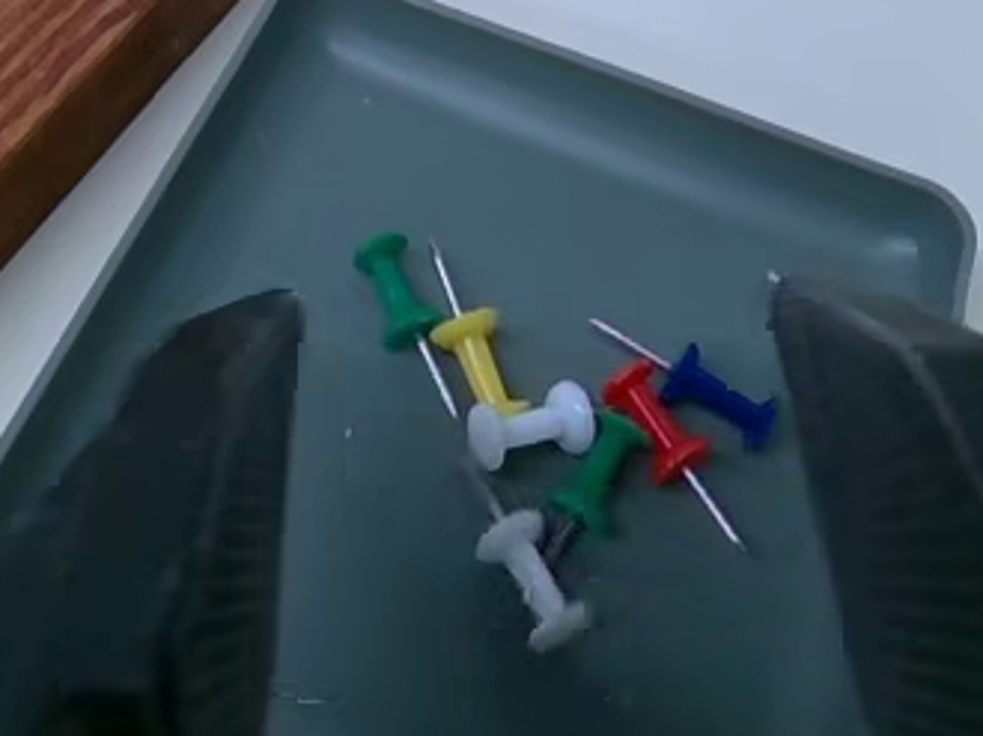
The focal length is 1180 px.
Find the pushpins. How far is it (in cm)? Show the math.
Location: (561, 427)
Edge pixels: (467, 438), (593, 413)
Size in the image = sqrt((593 - 467)^2 + (438 - 413)^2) = 128 px
Real size ≈ 1.5 cm
Depth = focal length * real size / size in the image = 1180 * 1.5 / 128 = 13.8 cm
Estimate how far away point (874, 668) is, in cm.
8.0
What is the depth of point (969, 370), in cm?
7.4
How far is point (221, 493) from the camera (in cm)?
7.0
